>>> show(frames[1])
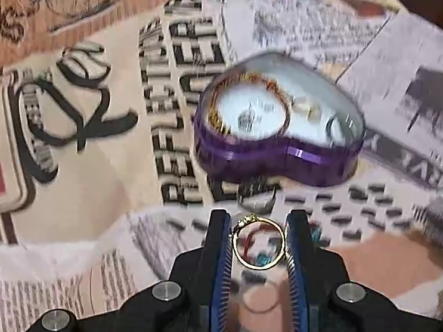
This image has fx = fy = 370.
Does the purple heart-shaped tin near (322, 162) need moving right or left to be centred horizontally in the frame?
left
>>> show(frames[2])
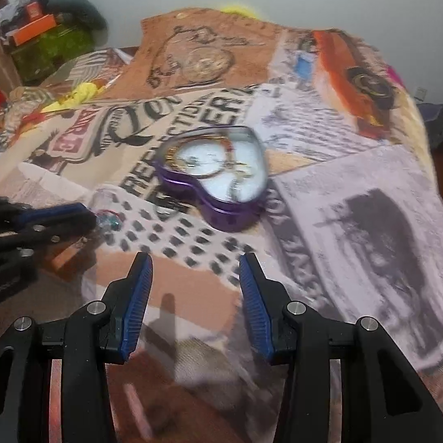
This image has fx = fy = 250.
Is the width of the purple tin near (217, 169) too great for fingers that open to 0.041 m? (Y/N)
Y
